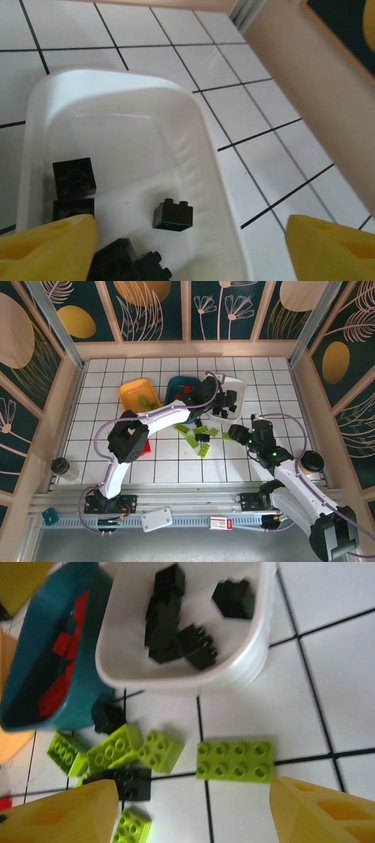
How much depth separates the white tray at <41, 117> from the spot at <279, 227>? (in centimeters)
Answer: The extra depth of the spot at <279, 227> over the white tray at <41, 117> is 10.4cm.
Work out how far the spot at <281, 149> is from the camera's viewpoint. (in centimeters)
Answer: The spot at <281, 149> sits 37.8cm from the camera.
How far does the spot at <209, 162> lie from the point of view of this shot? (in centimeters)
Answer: The spot at <209, 162> appears at a camera distance of 23.9cm.
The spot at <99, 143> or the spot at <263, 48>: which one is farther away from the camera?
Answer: In terms of distance to the camera, between the spot at <99, 143> and the spot at <263, 48> the larger belongs to the spot at <263, 48>.
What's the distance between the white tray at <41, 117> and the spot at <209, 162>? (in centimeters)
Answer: The segment joining the white tray at <41, 117> and the spot at <209, 162> has a length of 16.0cm.
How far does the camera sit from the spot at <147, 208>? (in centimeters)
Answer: The image puts the spot at <147, 208> at a depth of 24.3cm.
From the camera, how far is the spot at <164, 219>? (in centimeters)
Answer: The estimated depth of the spot at <164, 219> from the camera is 21.2cm.
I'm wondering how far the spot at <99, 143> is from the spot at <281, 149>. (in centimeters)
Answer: The actual distance between the spot at <281, 149> and the spot at <99, 143> is close to 28.1cm.
